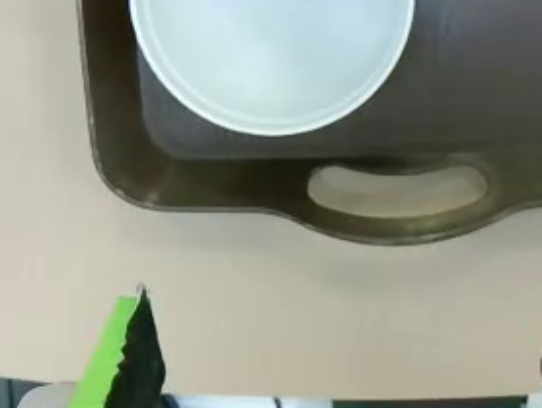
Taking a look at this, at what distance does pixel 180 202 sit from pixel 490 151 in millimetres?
149

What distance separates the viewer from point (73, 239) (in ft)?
1.233

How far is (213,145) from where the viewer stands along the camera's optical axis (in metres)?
0.345

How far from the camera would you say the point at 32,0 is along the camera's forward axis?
0.334 m

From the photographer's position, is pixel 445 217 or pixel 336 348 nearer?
pixel 445 217

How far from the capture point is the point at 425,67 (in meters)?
0.316

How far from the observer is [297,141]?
1.107 feet

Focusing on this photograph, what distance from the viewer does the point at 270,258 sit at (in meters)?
0.362

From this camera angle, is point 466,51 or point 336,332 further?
point 336,332

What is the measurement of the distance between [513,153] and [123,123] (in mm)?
188

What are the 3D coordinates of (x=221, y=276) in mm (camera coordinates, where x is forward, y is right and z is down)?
(370, -26, 38)

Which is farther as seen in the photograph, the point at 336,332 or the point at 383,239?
the point at 336,332

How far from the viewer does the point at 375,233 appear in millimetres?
311

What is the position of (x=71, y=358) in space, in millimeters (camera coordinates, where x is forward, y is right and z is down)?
(404, -119, 93)

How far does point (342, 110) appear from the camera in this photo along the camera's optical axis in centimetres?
27.4

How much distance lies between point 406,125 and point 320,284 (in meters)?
0.094

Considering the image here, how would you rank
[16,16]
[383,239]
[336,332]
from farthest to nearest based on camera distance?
[336,332], [16,16], [383,239]

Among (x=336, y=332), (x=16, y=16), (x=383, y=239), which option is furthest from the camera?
(x=336, y=332)

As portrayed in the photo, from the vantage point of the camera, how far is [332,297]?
36.5cm

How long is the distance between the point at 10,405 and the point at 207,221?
14.15 inches

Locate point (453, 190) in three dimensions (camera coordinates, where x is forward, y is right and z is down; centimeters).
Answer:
(33.2, 8.7, -0.6)

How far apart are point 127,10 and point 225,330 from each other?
0.575ft
